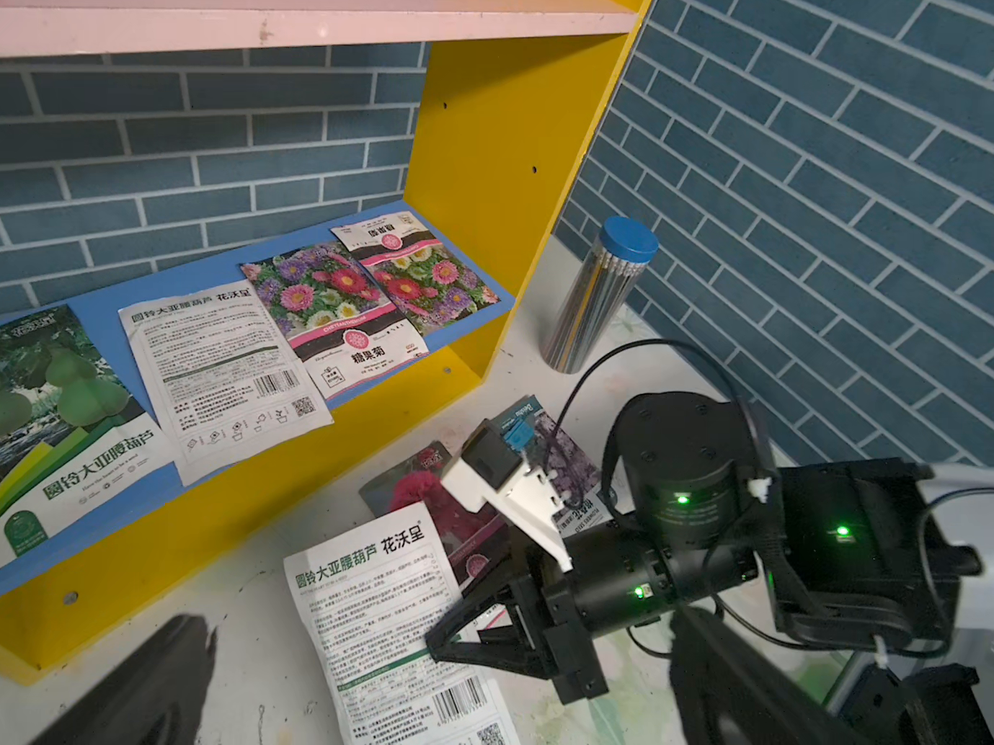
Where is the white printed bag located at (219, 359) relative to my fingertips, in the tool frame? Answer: Left 18 centimetres, down 10 centimetres and forward 28 centimetres.
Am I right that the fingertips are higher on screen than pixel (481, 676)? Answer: Yes.
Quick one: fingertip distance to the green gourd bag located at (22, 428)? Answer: 35 centimetres.
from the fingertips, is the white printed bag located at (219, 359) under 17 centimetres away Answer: No.
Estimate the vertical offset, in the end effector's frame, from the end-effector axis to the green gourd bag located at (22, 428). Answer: Down 10 centimetres.
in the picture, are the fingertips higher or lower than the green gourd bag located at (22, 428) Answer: Lower.
